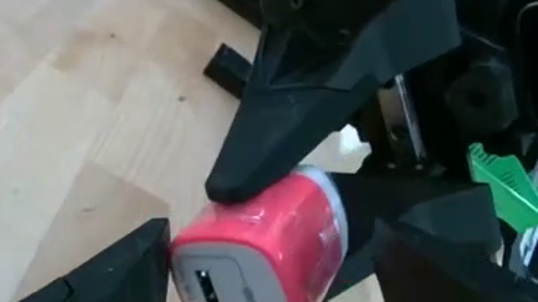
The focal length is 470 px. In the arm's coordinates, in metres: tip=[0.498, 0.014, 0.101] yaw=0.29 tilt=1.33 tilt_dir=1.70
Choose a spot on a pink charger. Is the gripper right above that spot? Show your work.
Pink charger: pixel (260, 248)
Where the gripper would land: (270, 233)
Offset right in the image ≈ -0.010 m
Offset up in the image ≈ -0.015 m
Image right, in the arm's axes = (cos(yaw), sin(yaw)) = (cos(0.29), sin(0.29)) = (0.958, 0.286)
Image up, in the arm's axes = (-sin(yaw), cos(yaw)) = (-0.286, 0.958)
Move = offset right × image right + offset up × image up = -0.010 × (0.958, 0.286) + (-0.015) × (-0.286, 0.958) = (-0.005, -0.017) m
New position = tip + move = (0.498, 0.014) + (-0.005, -0.017) = (0.493, -0.003) m
Distance to move = √((-0.005)² + (-0.017)²) = 0.018 m
Lined up (within 0.02 m)? 0.018 < 0.02, so yes
